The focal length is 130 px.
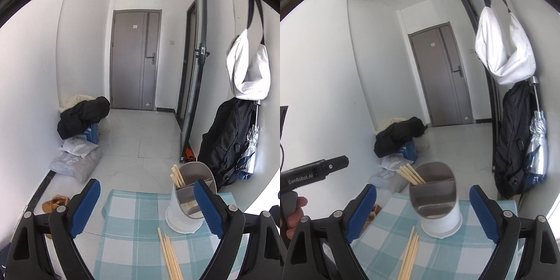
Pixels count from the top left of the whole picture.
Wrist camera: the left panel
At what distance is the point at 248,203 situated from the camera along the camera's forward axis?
0.38 metres

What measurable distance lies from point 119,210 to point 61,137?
2.857 feet

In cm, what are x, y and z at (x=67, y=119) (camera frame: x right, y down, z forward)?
(-57.8, -17.4, 94.7)

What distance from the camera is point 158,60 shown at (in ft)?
6.64

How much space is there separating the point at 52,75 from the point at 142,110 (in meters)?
1.83

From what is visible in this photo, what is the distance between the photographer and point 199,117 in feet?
3.68

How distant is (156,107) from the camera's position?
2497 millimetres

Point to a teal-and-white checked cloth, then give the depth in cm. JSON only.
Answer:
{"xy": [129, 206], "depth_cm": 37.3}

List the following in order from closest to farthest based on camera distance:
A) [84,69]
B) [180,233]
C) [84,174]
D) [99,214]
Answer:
[180,233]
[99,214]
[84,174]
[84,69]

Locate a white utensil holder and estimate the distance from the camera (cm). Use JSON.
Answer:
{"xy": [175, 218], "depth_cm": 27.2}

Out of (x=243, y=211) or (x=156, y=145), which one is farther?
(x=156, y=145)

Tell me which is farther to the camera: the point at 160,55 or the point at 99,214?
the point at 160,55

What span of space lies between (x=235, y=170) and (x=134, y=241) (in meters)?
0.49

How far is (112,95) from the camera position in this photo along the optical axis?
2.44m

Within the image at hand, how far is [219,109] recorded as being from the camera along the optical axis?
562 mm

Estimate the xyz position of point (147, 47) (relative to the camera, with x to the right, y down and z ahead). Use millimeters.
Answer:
(115, -1629, 1912)

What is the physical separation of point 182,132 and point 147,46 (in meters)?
1.65

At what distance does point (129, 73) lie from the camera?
219.6 cm

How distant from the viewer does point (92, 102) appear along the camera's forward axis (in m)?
1.07
